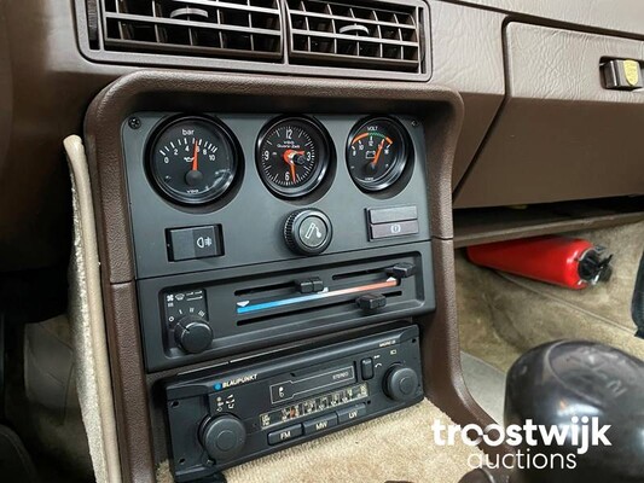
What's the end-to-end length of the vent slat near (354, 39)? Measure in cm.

8.0

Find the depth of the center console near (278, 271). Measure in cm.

52.7

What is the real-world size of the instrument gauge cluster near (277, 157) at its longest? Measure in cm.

17.1

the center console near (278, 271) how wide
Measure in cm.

21.7

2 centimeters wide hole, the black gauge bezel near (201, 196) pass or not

nope

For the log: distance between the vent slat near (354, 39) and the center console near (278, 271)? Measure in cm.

15.6

